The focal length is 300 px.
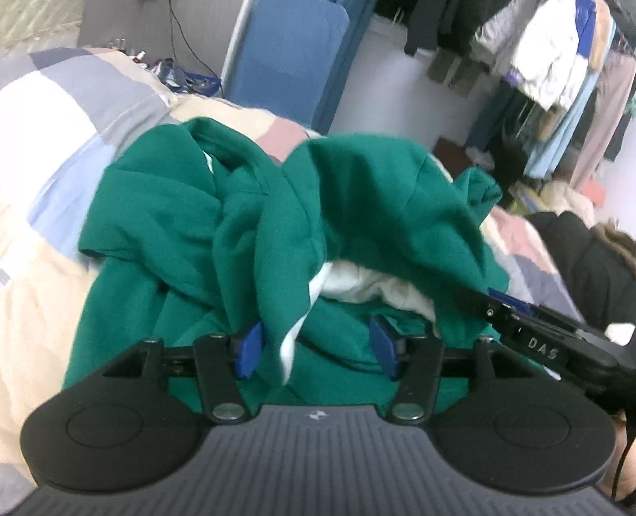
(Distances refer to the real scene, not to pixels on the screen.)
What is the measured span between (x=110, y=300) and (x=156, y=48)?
4.174 feet

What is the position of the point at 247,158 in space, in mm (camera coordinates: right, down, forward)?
(-83, -117, 336)

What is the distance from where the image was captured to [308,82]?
3.629 ft

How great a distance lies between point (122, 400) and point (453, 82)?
2067 millimetres

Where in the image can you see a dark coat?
(595, 260)

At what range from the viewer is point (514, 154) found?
1593 millimetres

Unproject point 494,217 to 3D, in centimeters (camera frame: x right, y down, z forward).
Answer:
(39.8, -9.0, 60.1)

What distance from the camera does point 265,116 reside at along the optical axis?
623 mm

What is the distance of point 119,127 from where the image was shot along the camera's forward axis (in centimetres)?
36.9

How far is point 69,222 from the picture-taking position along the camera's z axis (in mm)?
269

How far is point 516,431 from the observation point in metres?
0.046

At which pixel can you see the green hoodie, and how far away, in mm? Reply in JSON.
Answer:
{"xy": [177, 222], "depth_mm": 268}

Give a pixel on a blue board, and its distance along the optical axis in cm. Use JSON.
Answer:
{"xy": [287, 56], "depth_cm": 102.7}

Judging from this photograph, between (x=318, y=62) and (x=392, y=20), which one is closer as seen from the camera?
(x=318, y=62)

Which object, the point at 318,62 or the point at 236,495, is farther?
the point at 318,62

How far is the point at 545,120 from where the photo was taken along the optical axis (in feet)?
3.859

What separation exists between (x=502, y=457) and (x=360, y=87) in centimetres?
237.7

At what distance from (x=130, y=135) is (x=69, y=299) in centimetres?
28.7

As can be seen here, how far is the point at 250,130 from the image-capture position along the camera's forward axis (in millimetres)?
556

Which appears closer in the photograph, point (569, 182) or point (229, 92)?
point (229, 92)
